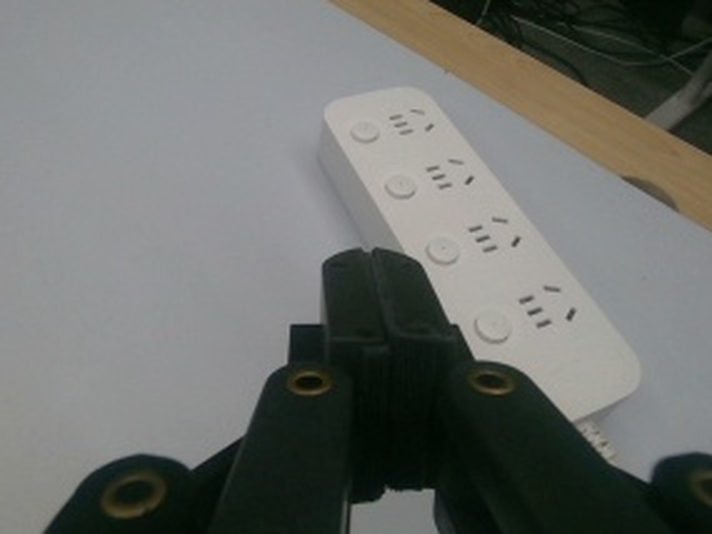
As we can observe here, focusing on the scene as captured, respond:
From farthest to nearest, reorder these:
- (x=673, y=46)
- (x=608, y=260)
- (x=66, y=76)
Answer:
(x=673, y=46) → (x=66, y=76) → (x=608, y=260)

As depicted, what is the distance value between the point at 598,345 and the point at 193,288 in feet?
0.59

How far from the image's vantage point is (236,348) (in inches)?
9.57

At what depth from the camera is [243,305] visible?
256 millimetres

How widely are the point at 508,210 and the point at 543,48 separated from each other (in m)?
1.61

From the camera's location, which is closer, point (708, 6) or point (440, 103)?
point (440, 103)

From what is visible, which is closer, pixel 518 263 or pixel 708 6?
pixel 518 263

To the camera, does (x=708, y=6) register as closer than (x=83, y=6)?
No

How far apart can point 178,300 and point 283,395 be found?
200mm

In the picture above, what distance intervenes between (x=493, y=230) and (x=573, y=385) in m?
0.08

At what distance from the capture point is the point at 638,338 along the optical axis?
27.6 centimetres

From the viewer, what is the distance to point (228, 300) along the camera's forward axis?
0.26m

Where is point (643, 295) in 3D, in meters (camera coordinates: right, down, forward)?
(0.146, 0.015, 0.291)

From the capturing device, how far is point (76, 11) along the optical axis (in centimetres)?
38.1

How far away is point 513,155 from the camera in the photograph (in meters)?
0.34

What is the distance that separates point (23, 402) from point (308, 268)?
140 mm

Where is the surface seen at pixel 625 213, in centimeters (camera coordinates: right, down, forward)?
(15.4, -3.1, 32.5)

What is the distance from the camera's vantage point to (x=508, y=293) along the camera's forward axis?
9.47 inches

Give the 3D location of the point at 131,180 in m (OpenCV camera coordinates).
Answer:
(-0.126, -0.048, 0.292)

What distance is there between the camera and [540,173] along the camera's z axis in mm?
336

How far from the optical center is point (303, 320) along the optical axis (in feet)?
0.84

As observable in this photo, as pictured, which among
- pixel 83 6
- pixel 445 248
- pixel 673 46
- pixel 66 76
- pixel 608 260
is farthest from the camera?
pixel 673 46

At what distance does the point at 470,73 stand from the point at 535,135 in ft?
0.32
